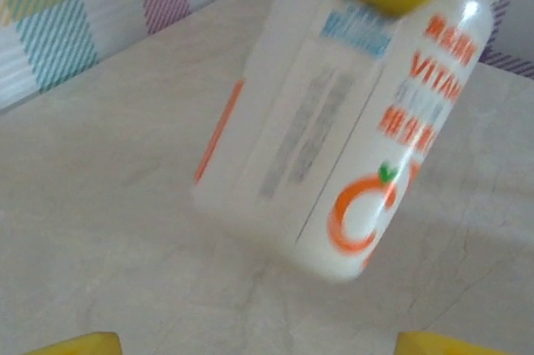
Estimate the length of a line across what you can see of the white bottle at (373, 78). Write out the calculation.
Physical span: about 3.9 cm
Edge pixels: (265, 25), (446, 115)
Apparent span = sqrt((446 - 265)^2 + (115 - 25)^2) = 202 px
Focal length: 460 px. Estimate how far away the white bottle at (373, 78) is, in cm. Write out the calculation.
Distance from the camera = focal length * physical span / apparent span = 460 * 3.9 / 202 = 8.9 cm
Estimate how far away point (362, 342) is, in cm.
31.6
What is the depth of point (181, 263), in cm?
35.9
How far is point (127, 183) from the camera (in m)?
0.420
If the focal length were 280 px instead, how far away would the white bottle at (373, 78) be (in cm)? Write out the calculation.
Distance from the camera = focal length * physical span / apparent span = 280 * 3.9 / 202 = 5.4 cm
